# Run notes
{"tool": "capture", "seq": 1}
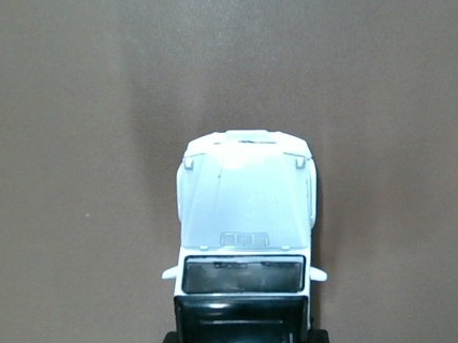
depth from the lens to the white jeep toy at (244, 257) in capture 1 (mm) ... 143
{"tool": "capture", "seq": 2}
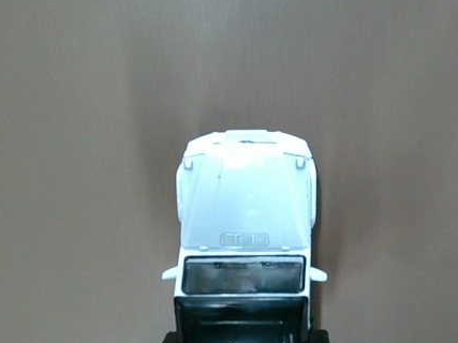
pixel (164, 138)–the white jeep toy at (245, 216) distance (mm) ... 52
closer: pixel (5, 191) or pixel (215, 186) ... pixel (215, 186)
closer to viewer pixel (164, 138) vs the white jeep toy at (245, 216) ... white jeep toy at (245, 216)
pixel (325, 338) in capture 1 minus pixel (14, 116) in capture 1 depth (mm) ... -39
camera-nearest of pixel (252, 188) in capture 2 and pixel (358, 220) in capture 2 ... pixel (252, 188) in capture 2
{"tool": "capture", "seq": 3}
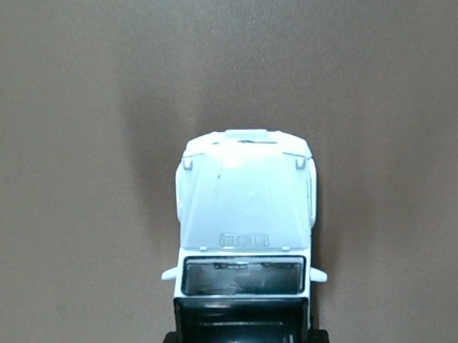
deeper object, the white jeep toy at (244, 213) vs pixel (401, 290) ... pixel (401, 290)
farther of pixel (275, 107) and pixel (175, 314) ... pixel (275, 107)
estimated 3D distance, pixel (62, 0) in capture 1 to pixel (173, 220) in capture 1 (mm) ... 98
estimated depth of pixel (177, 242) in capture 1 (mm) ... 181
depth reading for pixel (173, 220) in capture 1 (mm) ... 180
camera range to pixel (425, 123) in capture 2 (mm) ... 162
